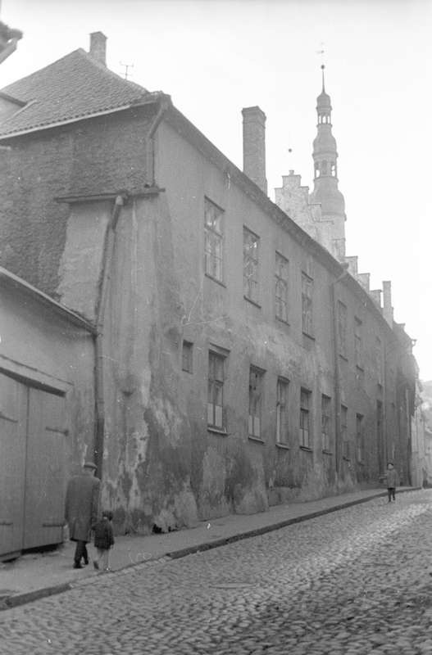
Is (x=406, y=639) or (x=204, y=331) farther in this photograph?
(x=204, y=331)

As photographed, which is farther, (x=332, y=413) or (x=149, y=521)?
(x=332, y=413)

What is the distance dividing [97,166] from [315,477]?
37.5ft

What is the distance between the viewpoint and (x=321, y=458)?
25328mm

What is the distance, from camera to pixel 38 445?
12836 millimetres

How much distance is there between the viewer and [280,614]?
7941mm

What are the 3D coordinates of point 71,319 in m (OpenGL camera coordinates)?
(-2.21, 0.12, -14.09)

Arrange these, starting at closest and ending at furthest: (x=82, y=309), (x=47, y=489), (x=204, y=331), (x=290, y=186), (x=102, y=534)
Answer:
(x=102, y=534), (x=47, y=489), (x=82, y=309), (x=204, y=331), (x=290, y=186)

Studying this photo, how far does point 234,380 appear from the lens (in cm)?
1955

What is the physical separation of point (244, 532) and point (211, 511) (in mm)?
2642

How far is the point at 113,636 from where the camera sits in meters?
7.33

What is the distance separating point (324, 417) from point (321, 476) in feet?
6.38

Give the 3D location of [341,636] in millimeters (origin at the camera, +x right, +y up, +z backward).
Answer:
(940, -2320, -6902)

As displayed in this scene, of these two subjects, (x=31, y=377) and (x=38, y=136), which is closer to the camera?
(x=31, y=377)

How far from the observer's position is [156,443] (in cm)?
1556

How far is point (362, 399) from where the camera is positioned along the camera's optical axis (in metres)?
31.2

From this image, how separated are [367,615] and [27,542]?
230 inches

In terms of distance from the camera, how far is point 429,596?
8469 mm

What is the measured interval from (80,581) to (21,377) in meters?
3.27

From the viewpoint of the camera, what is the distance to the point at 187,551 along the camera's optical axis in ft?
42.7

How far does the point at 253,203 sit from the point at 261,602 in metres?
13.9

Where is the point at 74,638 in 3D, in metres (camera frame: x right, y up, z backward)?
(-1.13, -2.47, -7.32)

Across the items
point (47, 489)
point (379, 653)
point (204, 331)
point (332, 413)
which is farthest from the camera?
point (332, 413)
